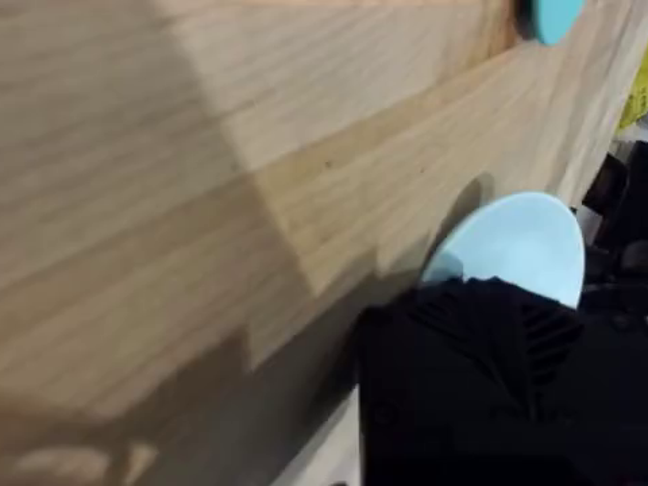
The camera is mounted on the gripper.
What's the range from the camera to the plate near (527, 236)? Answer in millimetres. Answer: 205
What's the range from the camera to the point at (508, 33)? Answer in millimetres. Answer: 176
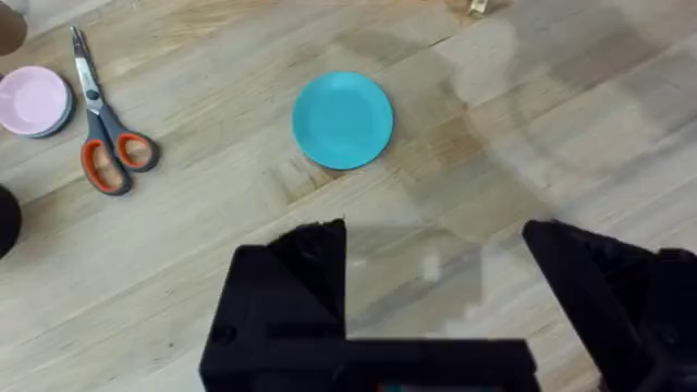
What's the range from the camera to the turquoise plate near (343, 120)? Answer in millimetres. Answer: 455
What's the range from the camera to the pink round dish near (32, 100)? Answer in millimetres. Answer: 448
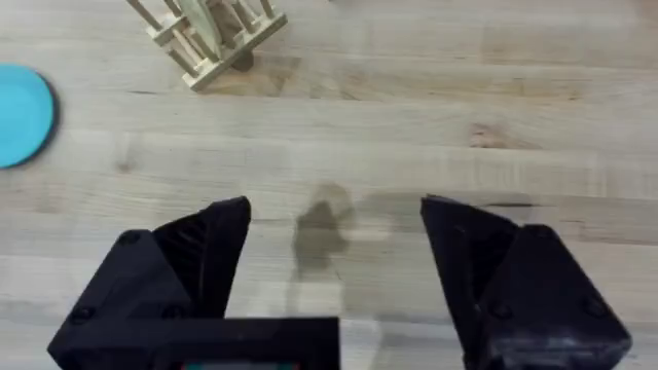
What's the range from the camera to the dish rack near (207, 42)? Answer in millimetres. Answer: 355
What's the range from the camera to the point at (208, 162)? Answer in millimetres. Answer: 399
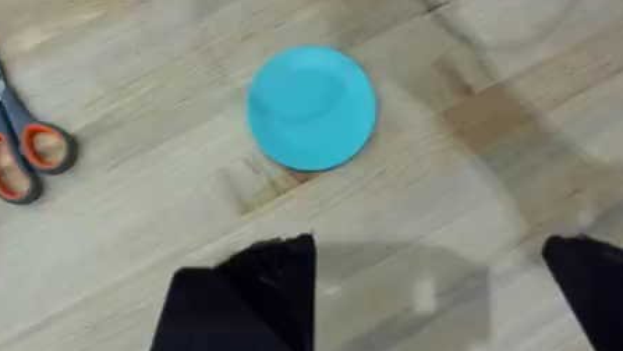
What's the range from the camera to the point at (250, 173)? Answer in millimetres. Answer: 451
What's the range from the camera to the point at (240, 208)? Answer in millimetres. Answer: 445
